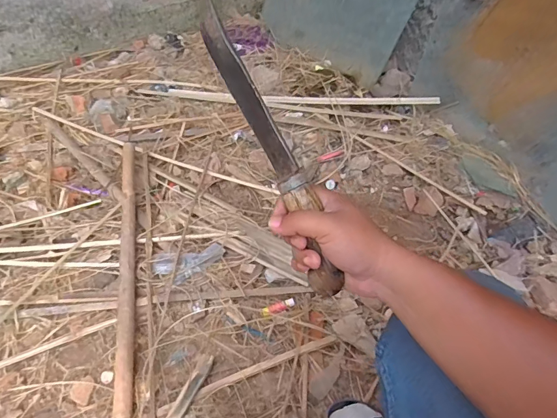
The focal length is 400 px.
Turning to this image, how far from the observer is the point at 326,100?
1.319 metres

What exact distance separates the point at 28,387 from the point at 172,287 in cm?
33.4

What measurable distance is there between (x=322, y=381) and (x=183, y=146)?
772 millimetres

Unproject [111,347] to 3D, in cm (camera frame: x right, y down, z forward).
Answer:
(-35.7, 29.3, 85.1)

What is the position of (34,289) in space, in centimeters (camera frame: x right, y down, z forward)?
(-56.5, 18.6, 91.4)

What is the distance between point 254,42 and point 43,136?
2.749 feet

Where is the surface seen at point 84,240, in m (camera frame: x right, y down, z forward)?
(-0.479, 0.076, 0.973)

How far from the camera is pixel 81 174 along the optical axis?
1142 mm

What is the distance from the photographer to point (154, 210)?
107.0 centimetres

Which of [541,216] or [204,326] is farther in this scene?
[541,216]

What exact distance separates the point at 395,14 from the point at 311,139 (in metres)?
0.466

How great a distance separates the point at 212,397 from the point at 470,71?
1.081 m

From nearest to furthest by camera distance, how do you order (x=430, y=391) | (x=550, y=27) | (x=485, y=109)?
(x=430, y=391) < (x=550, y=27) < (x=485, y=109)

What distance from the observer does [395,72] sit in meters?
1.420

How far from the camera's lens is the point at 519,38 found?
1.043 metres

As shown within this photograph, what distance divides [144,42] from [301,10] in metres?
0.634

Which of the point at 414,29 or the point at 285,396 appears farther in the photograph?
the point at 414,29

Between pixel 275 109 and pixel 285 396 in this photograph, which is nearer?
pixel 285 396

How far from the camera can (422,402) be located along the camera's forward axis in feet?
1.448

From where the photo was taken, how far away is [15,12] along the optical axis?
4.299ft

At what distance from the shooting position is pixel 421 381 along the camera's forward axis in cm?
44.9

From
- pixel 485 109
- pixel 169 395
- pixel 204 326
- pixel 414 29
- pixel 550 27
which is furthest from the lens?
pixel 414 29

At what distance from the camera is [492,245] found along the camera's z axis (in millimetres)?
1024
